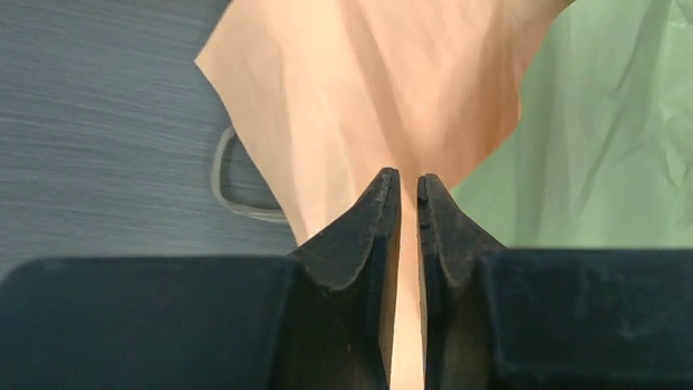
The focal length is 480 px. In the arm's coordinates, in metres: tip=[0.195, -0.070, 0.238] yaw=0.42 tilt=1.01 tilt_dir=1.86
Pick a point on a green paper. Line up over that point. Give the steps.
Green paper: at (596, 178)
Where the gripper would land: (349, 185)
Error right in the picture ≈ 0.185 m
Error up in the picture ≈ 0.006 m
Picture right, in the arm's axes = (cos(yaw), sin(yaw)) = (cos(0.42), sin(0.42)) = (0.913, 0.408)
Picture up, in the arm's axes = (-sin(yaw), cos(yaw)) = (-0.408, 0.913)
Move = error right × picture right + error up × picture up = 0.185 × (0.913, 0.408) + 0.006 × (-0.408, 0.913) = (0.166, 0.081) m
Target = tip + move = (0.195, -0.070) + (0.166, 0.081) = (0.361, 0.011) m
Distance to move = √(0.166² + 0.081²) = 0.185 m
Lined up to begin with (within 0.02 m)? 0.185 ≥ 0.02, so no
